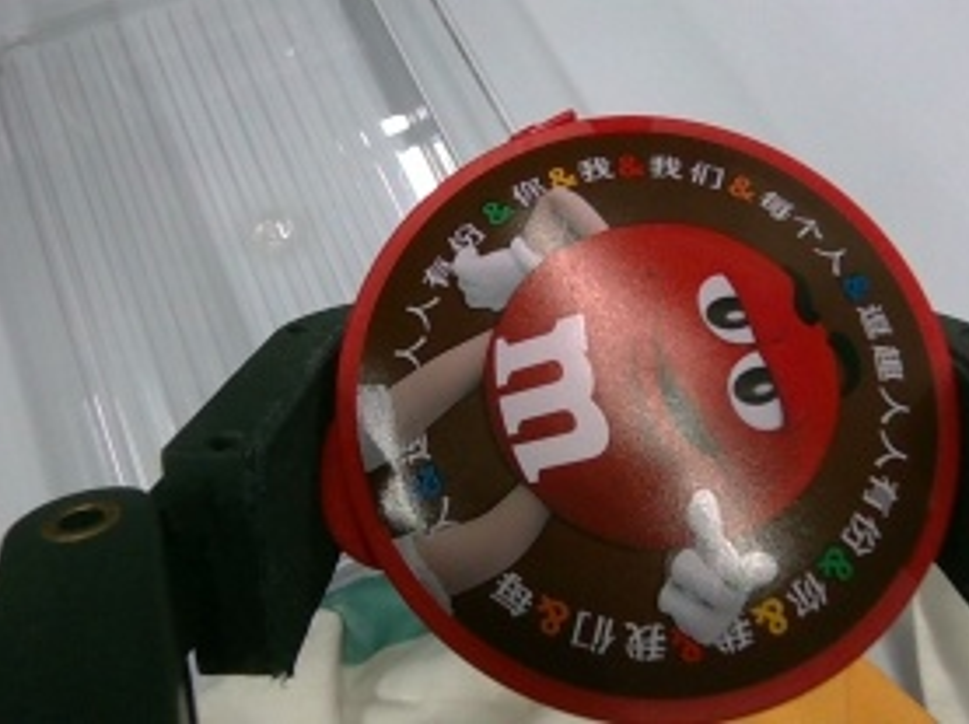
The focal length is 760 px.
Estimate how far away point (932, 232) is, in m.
0.298
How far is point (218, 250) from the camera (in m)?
0.275
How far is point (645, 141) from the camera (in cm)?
8.9
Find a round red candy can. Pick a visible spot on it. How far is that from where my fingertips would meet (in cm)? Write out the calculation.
Where the fingertips would meet: pixel (618, 348), depth: about 11.2 cm
Round red candy can: pixel (641, 463), depth: about 7.9 cm
Ahead = object depth - fingertip depth = 7.9 - 11.2 = -3.3 cm
Right of the fingertips: about 0.0 cm
Down from the fingertips: about 1.0 cm
Straight-line distance = sqrt(ahead^2 + right^2 + down^2) = sqrt((-3.3)^2 + 0.0^2 + 1.0^2) = 3.4 cm
